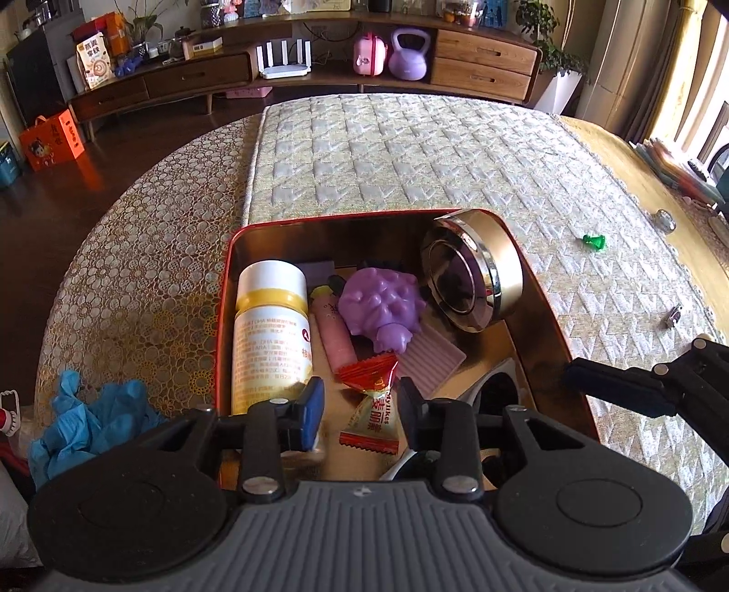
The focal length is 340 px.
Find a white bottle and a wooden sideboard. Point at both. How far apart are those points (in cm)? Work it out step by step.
White bottle: pixel (272, 336), depth ≈ 17.1 cm
Wooden sideboard: pixel (469, 62), depth ≈ 121.8 cm
Gap across the image ≈ 124.3 cm
Depth gap = 121.8 - 17.1 = 104.7 cm
Total distance = √(gap across the image² + depth gap²) = √(124.3² + 104.7²) = 162.5 cm
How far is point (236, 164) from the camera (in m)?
0.36
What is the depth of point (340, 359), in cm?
19.9
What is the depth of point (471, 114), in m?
0.45
